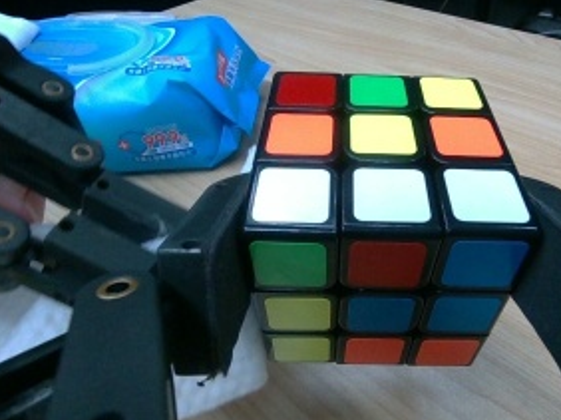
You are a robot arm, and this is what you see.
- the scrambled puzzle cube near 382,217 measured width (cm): 5.2
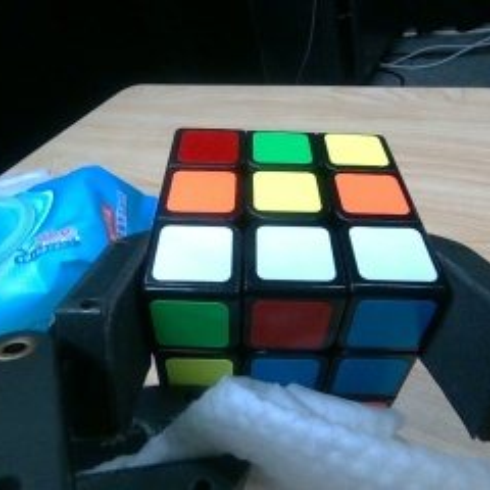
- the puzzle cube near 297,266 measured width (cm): 5.2
